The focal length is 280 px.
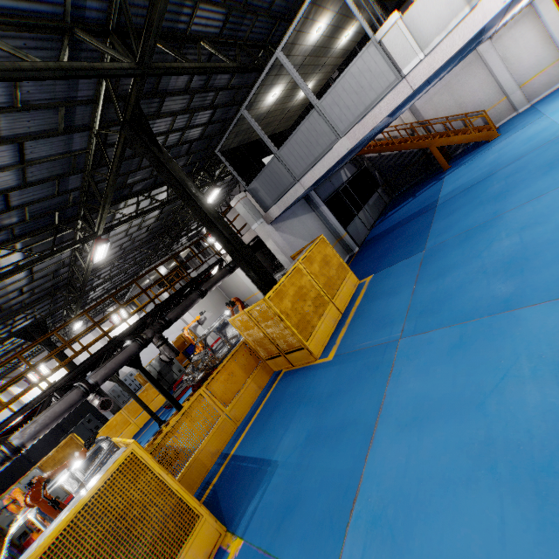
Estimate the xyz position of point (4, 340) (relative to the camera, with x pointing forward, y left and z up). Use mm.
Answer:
(14336, 14090, -3114)

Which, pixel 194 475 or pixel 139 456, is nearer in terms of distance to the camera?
pixel 139 456

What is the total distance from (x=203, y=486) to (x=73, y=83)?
32.8 ft

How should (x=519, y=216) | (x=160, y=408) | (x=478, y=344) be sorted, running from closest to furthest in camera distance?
(x=478, y=344), (x=519, y=216), (x=160, y=408)

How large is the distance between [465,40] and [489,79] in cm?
1196

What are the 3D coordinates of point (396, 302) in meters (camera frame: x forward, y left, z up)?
(7.15, -3.01, -0.59)

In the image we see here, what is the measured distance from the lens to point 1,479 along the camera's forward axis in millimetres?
16031

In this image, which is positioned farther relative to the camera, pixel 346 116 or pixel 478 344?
pixel 346 116

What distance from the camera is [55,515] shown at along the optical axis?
669 cm

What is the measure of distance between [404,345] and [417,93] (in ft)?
29.3

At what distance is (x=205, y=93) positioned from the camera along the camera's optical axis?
1082 centimetres

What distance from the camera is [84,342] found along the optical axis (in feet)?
94.7

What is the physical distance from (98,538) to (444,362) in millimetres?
5679

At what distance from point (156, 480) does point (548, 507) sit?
496 centimetres

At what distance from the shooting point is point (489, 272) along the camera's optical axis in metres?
5.57

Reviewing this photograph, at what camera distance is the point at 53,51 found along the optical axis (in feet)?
19.2

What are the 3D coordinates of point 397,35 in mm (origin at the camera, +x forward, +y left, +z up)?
(6445, -2729, 5630)

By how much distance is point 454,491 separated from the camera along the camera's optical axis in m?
3.00

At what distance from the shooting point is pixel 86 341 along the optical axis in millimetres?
28984

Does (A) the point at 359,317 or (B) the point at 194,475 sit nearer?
(B) the point at 194,475

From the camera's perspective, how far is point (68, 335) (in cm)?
2436

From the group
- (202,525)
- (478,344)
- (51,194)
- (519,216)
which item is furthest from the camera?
(51,194)

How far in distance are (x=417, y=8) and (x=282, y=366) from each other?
31.1 feet
